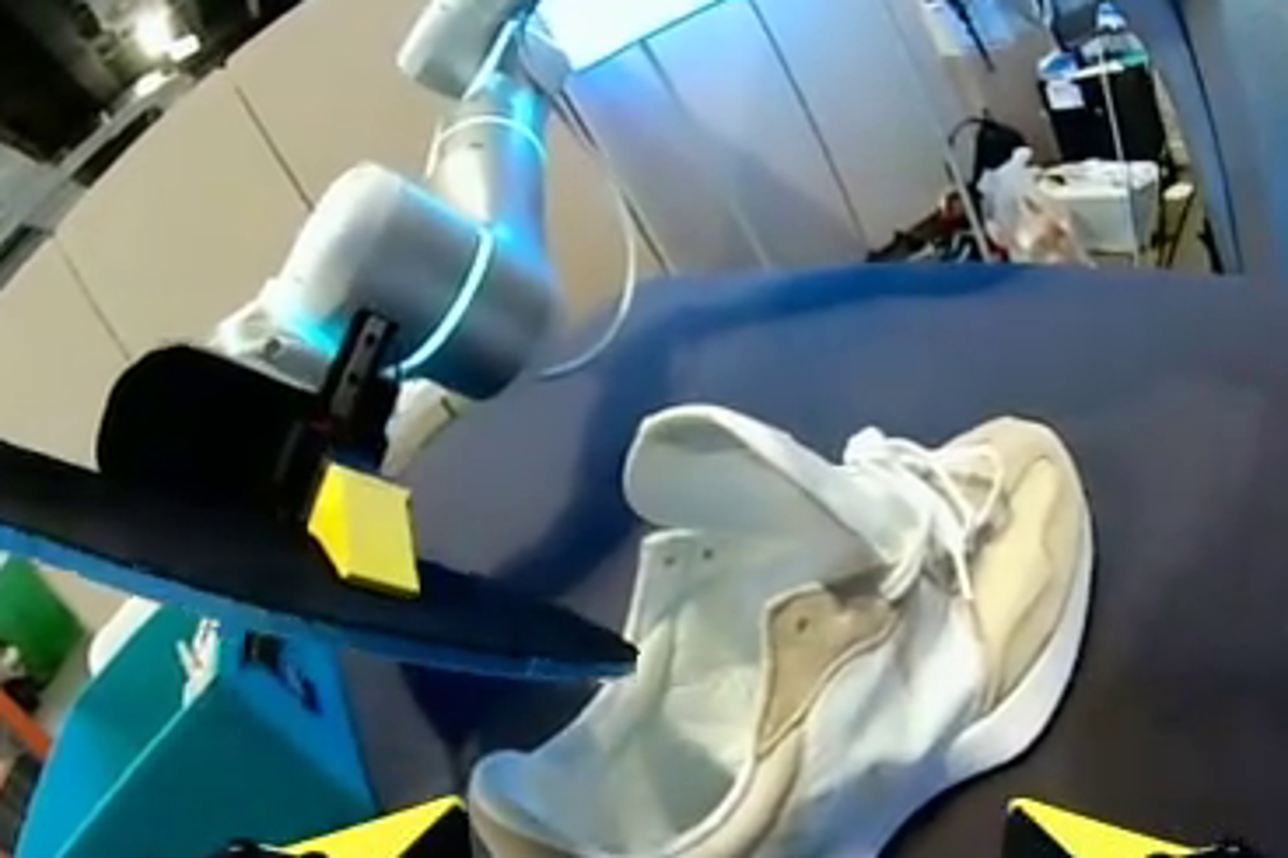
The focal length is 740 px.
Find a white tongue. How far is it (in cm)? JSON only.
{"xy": [705, 471], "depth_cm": 22.8}
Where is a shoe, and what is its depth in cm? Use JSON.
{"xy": [855, 628], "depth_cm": 21.9}
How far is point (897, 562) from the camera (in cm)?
22.7
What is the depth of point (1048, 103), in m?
2.174
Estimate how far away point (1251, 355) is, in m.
0.353
